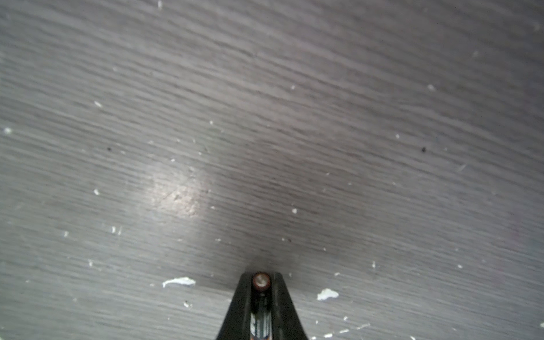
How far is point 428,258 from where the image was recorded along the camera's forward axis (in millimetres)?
101

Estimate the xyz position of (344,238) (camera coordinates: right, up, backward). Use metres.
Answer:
(0.034, -0.031, -0.093)

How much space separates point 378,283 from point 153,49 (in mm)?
139

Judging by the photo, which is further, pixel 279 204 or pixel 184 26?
pixel 279 204

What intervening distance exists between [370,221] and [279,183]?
1.84 inches

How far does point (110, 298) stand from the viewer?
92 millimetres

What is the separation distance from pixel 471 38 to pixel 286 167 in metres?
0.08

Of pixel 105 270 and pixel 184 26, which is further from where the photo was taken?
pixel 105 270

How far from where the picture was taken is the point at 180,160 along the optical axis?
76mm

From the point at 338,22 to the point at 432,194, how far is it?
7.9 centimetres

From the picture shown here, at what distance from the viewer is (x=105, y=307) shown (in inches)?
3.67

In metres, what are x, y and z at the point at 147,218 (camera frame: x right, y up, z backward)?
(-0.055, -0.020, -0.082)

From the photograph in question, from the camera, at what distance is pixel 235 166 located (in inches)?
3.10

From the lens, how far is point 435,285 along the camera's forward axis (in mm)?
106

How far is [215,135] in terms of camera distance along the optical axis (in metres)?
0.07

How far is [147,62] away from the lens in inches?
2.58

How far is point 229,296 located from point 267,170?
2.58 inches

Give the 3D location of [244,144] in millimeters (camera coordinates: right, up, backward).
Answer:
(-11, 9, -77)

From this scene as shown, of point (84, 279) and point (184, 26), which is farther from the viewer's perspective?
point (84, 279)

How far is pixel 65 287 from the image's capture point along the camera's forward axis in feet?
0.29

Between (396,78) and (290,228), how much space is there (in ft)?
0.23
